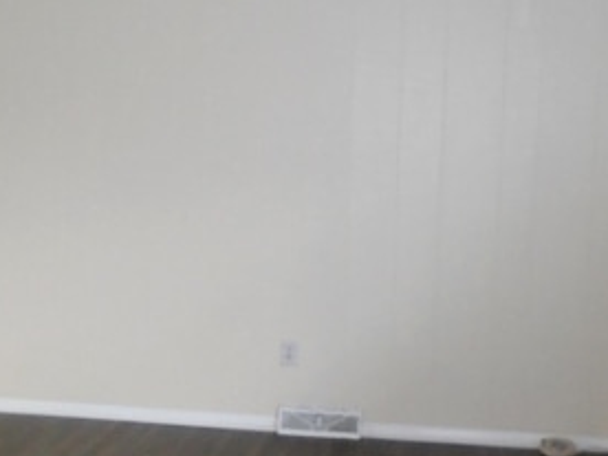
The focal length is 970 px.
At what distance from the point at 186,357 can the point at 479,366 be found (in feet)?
4.45

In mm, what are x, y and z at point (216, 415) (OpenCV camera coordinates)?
(-415, 893, 4574)

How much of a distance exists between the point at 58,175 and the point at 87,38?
25.7 inches

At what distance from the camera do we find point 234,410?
457 centimetres

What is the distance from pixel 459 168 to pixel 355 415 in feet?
3.96

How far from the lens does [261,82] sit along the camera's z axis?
4.44m

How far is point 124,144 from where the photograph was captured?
454 cm

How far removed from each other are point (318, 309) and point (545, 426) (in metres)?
1.14

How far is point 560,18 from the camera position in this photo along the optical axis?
4266mm

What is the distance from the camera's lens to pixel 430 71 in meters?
4.34

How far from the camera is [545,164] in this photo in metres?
4.30

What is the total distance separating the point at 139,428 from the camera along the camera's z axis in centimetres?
452

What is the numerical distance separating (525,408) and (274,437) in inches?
44.9

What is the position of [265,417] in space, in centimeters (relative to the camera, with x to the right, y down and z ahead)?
(-18, 89, 454)

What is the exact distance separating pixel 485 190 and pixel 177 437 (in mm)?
1779

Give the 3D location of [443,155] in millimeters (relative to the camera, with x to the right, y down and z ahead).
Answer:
(609, -315, 4341)

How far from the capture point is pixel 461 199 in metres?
4.34

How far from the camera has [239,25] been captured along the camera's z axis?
444cm
